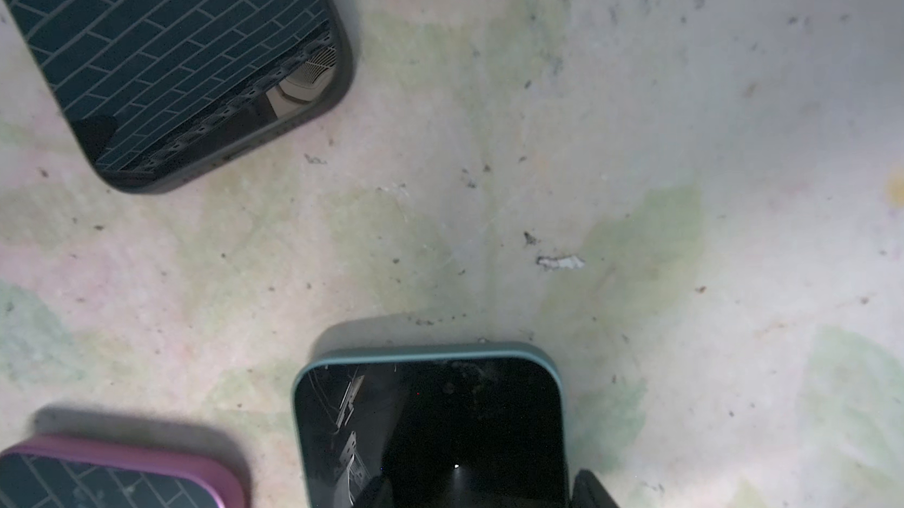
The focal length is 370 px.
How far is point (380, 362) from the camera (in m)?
0.093
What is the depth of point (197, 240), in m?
0.099
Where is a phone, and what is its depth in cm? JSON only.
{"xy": [444, 421], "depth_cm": 9.4}
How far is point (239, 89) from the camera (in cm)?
8.7
